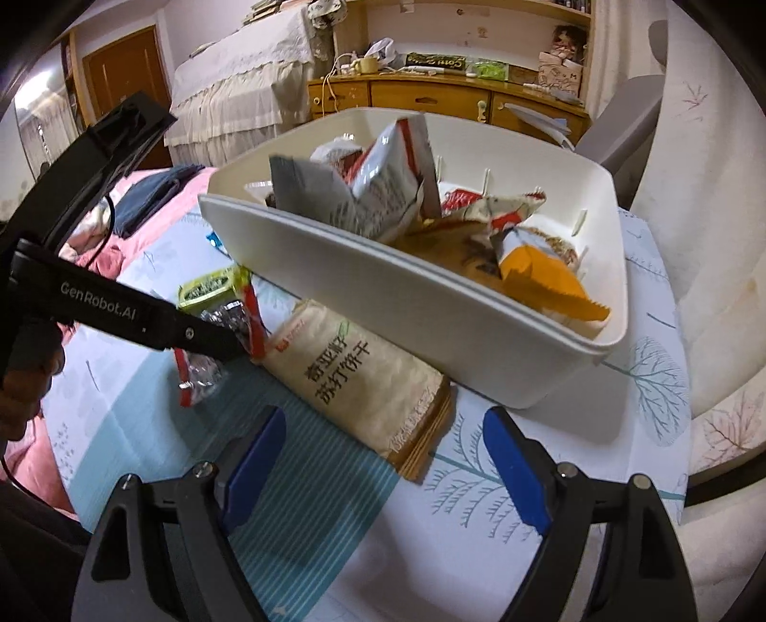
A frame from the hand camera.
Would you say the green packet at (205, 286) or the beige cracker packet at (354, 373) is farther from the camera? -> The green packet
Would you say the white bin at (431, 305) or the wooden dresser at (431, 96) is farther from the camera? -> The wooden dresser
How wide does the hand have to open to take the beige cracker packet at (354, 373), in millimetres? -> 58 mm
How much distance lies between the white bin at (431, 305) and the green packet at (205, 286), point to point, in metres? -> 0.187 m
